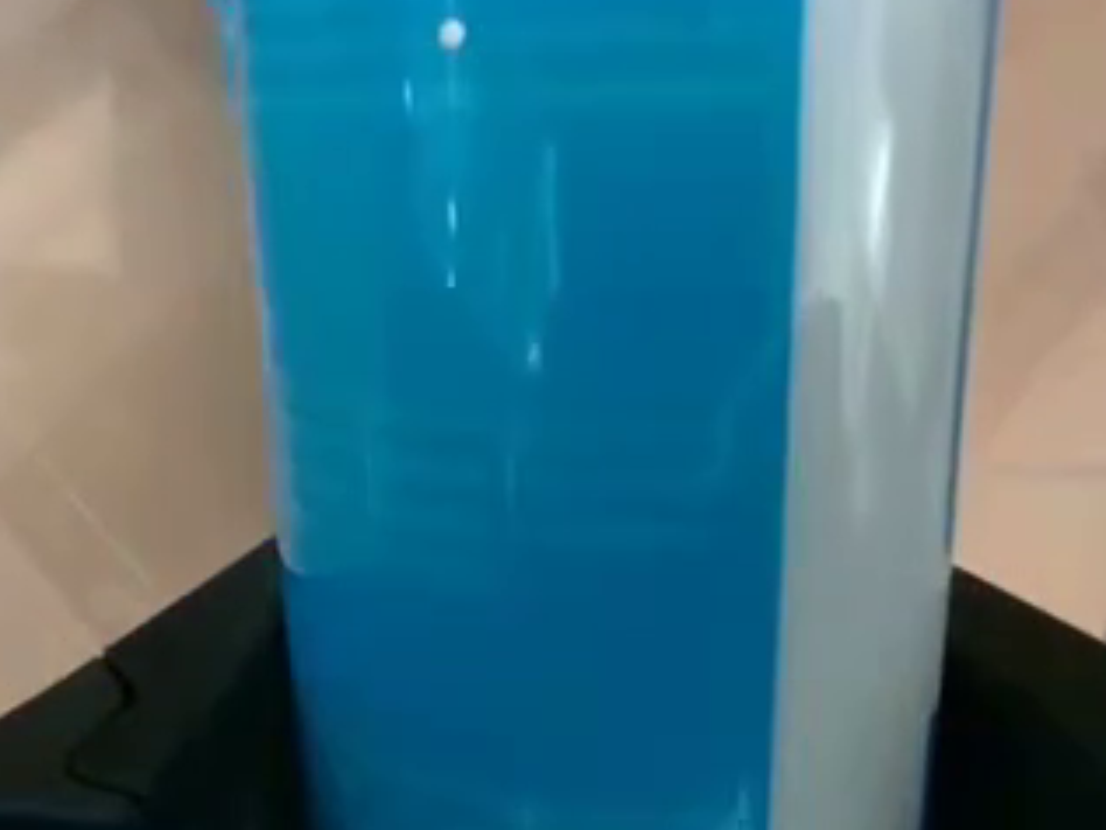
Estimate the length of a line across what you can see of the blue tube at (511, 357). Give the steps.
Real size ≈ 3.1 cm
Edge pixels: (271, 357), (789, 357)
Size in pixels = 789 - 271 = 518 px
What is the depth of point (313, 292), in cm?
6.9
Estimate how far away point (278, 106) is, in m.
0.068
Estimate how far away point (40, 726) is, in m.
0.063
